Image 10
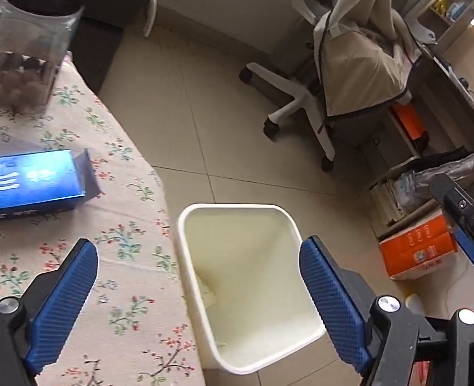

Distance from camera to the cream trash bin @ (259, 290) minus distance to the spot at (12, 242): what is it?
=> It's 12.3 inches farther away.
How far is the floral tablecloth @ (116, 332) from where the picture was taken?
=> Looks like 10.0 inches.
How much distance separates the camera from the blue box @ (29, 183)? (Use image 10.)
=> 9.1 inches or so.
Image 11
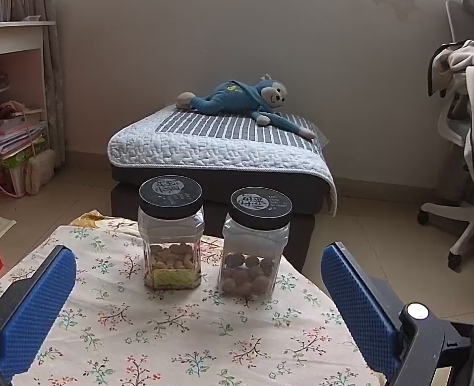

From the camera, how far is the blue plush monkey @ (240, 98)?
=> That's 38.0 inches.
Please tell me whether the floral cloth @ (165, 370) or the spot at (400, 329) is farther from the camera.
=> That's the floral cloth @ (165, 370).
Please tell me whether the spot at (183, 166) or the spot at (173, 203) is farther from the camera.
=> The spot at (183, 166), it's more distant.
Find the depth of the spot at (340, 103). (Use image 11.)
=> That's 48.1 inches.
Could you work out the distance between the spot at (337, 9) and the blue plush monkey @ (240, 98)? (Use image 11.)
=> About 23.8 inches apart.
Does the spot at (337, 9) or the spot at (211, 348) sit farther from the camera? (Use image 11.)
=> The spot at (337, 9) is farther.
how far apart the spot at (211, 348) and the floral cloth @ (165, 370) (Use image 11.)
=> My estimate is 2.9 inches.
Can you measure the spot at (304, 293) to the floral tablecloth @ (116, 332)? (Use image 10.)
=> Approximately 12.2 inches.
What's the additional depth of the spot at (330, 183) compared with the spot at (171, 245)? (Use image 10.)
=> Looks like 36.5 inches.
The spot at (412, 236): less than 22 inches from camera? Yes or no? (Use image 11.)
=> No.
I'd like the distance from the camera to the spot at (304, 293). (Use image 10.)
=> 18.4 inches from the camera.
